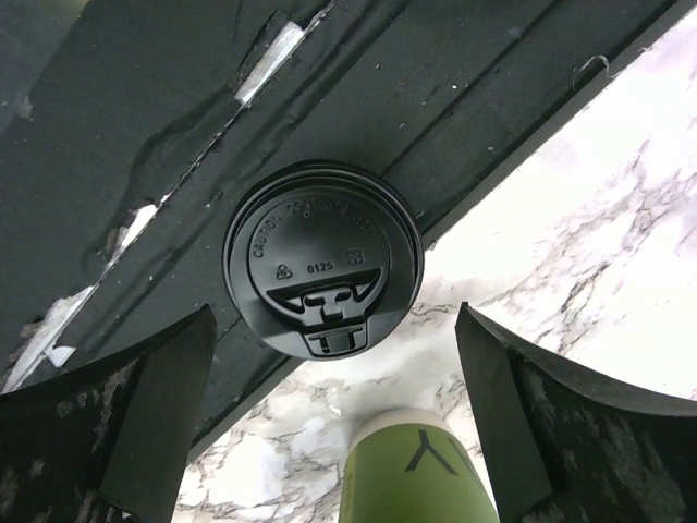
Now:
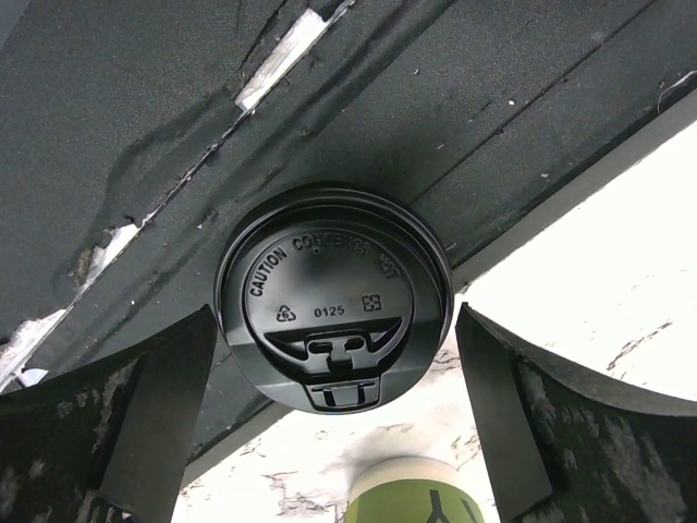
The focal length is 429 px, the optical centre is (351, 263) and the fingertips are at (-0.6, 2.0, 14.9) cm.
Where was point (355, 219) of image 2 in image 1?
[336, 185]
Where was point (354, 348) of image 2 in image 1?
[343, 299]
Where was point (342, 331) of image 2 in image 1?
[332, 284]
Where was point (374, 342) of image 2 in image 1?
[359, 294]
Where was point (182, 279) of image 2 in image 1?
[194, 253]
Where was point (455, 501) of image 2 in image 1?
[442, 439]
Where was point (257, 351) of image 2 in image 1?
[262, 307]
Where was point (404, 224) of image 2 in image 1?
[377, 190]
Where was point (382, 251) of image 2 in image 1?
[360, 210]
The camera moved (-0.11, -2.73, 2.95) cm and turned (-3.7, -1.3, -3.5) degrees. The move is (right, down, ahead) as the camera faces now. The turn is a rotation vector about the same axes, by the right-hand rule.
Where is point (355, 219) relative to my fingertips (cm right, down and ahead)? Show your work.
Same point in image 1: (336, 185)
Lens distortion: small
Corrected for the turn = (336, 185) rotated by (3.7, 1.3, 3.5) degrees = (351, 156)
Disparity in y = 156 - 219 = -63 px
Pixels from centre = 156 - 263 = -107 px
Depth = (focal length · move down - pixels from centre · move ahead) / disparity = (429 · (-2.73) - (-107) · 2.95) / (-63) = (-1171.17 - (-315.65)) / (-63) = -855.52 / (-63) = 13.6 cm
Right of the camera = (x - centre x) · depth / focal length = (355 - 351) · 13.6 / 429 = 0.1 cm
Down from the camera = (y - centre y) · depth / focal length = (219 - 263) · 13.6 / 429 = -1.4 cm
Offset = (right, down, depth) - fingertips = (0.1, -1.4, 13.6) - (-0.6, 2.0, 14.9) = (0.7, -3.4, -1.3) cm
If I closed now, would that point be between the fingertips? no
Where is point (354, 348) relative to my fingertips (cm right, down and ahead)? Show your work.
Same point in image 1: (343, 299)
Lens distortion: small
Corrected for the turn = (343, 299) rotated by (3.7, 1.3, 3.5) degrees = (351, 271)
Disparity in y = 271 - 348 = -77 px
Pixels from centre = 271 - 263 = 8 px
Depth = (focal length · move down - pixels from centre · move ahead) / disparity = (429 · (-2.73) - 8 · 2.95) / (-77) = (-1171.17 - 23.6) / (-77) = -1194.77 / (-77) = 15.5 cm
Right of the camera = (x - centre x) · depth / focal length = (354 - 351) · 15.5 / 429 = 0.1 cm
Down from the camera = (y - centre y) · depth / focal length = (348 - 263) · 15.5 / 429 = 3.1 cm
Offset = (right, down, depth) - fingertips = (0.1, 3.1, 15.5) - (-0.6, 2.0, 14.9) = (0.7, 1.1, 0.6) cm
If I closed now, would that point be between the fingertips? maybe
